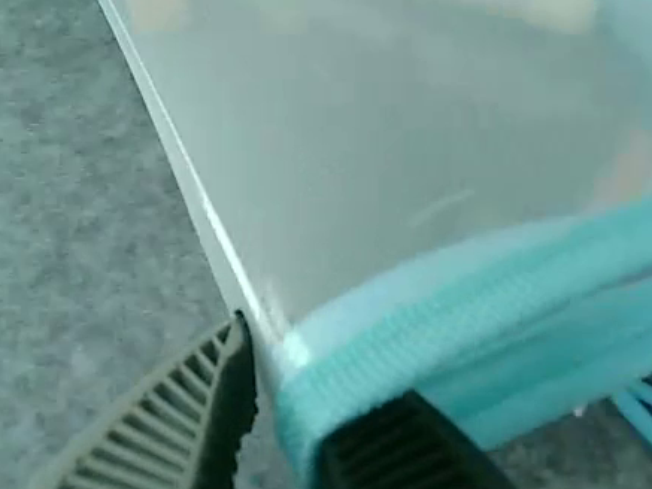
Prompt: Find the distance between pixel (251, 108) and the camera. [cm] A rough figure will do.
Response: 18cm

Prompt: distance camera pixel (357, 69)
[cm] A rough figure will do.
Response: 19cm

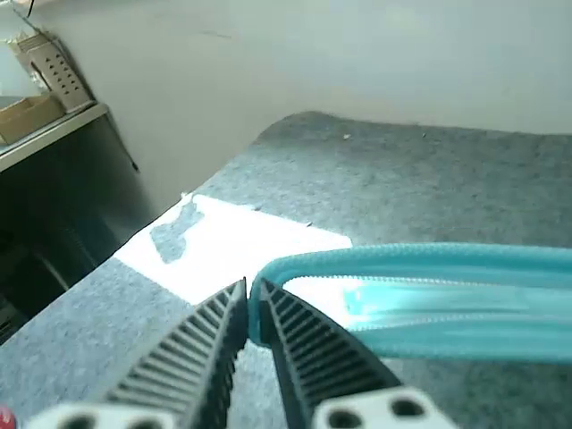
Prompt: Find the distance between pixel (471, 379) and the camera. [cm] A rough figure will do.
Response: 23cm

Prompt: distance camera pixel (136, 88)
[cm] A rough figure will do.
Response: 82cm

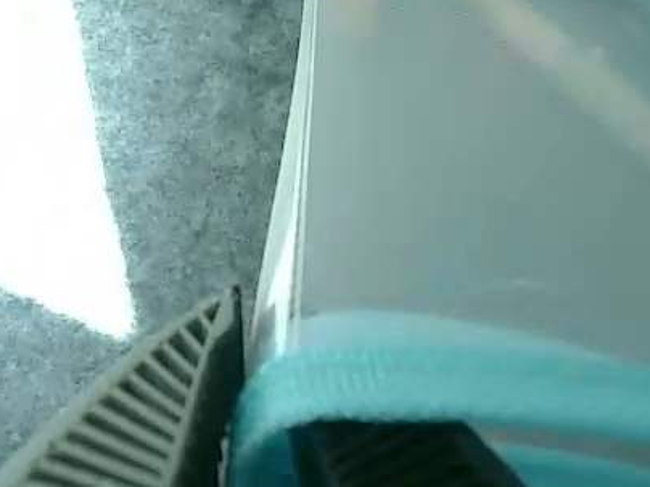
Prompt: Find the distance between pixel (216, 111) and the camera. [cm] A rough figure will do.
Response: 24cm

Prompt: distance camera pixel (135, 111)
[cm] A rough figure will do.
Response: 24cm

